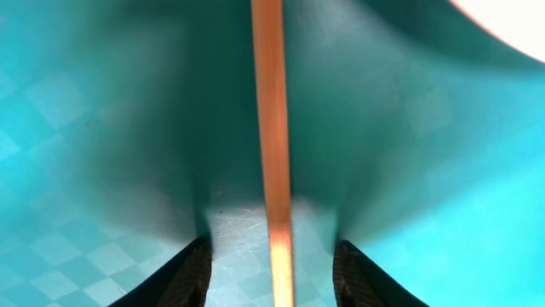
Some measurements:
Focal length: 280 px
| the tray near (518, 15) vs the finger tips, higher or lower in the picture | higher |
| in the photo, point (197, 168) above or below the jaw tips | above |
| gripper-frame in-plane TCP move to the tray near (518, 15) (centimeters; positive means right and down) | [6.4, -7.3] |
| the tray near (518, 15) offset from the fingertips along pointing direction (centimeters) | 0.8 |
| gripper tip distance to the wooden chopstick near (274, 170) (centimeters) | 3.3 |
